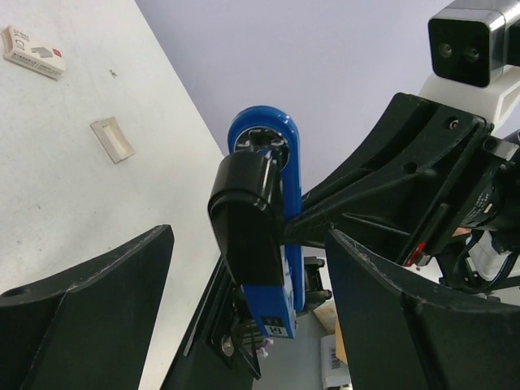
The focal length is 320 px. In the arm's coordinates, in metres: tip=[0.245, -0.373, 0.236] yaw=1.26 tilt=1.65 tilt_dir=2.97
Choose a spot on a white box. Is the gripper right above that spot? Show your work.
White box: pixel (26, 50)
Going straight down, the gripper lands at: (247, 235)
Error right in the image ≈ -0.126 m
Error up in the image ≈ 0.223 m
Image right, in the arm's axes = (cos(yaw), sin(yaw)) = (cos(1.26), sin(1.26)) = (0.306, 0.952)
Image up, in the arm's axes = (-sin(yaw), cos(yaw)) = (-0.952, 0.306)
Move = error right × image right + error up × image up = -0.126 × (0.306, 0.952) + 0.223 × (-0.952, 0.306) = (-0.251, -0.052) m
Goal = tip + move = (0.245, -0.373) + (-0.251, -0.052) = (-0.006, -0.425) m
Distance to move = √((-0.251)² + (-0.052)²) = 0.256 m
Lined up (within 0.02 m)? 0.256 ≥ 0.02, so no
